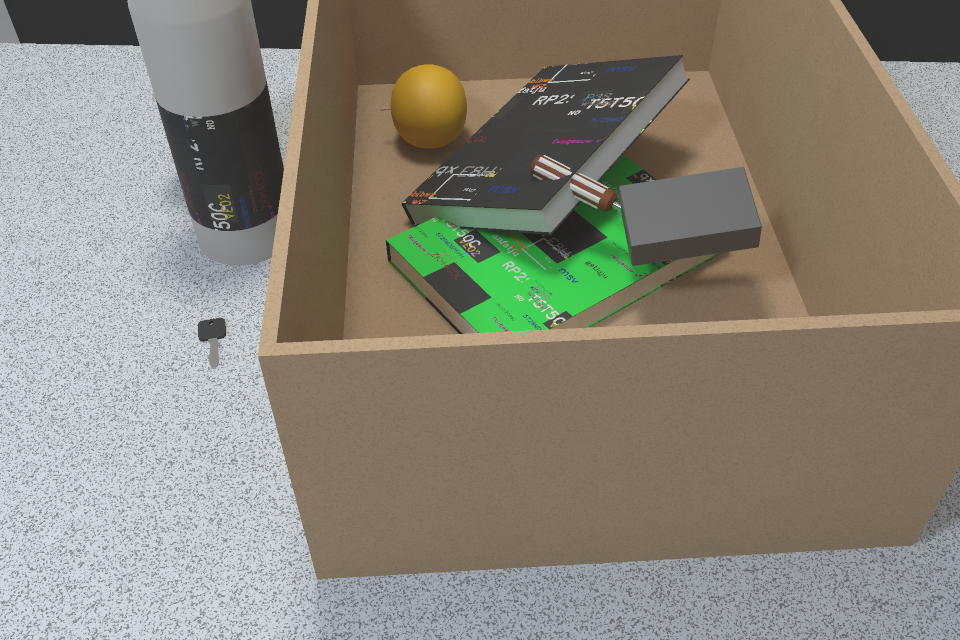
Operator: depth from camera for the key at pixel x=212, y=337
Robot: 31.1 in
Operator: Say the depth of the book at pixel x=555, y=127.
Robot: 34.1 in
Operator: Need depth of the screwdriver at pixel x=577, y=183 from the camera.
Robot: 30.9 in
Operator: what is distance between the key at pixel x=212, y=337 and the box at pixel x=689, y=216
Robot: 15.5 in
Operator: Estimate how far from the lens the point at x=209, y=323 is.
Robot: 31.6 in
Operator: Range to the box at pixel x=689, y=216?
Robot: 29.2 in
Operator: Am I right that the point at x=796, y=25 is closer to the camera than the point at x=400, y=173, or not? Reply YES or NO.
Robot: YES
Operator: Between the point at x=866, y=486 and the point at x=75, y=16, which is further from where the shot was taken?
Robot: The point at x=75, y=16
